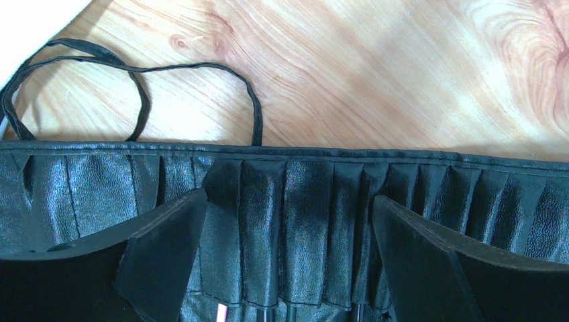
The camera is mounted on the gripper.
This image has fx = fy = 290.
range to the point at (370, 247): 0.143 m
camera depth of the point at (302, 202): 0.141 m
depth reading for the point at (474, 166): 0.136 m
